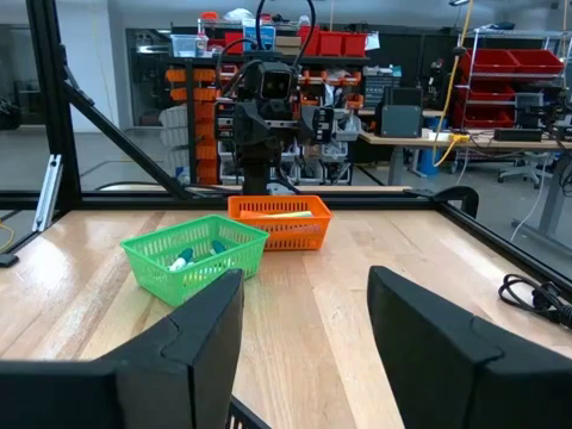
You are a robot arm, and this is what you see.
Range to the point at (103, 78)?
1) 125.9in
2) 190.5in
2)
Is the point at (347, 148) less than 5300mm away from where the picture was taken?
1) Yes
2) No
1)
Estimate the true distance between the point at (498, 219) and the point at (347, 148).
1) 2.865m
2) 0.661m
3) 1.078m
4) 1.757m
4)
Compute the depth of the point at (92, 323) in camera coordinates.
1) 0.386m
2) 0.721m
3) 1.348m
1)
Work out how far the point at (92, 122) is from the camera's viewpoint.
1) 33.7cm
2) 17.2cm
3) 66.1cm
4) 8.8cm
3)
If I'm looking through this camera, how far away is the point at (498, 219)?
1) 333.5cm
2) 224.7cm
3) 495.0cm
1)
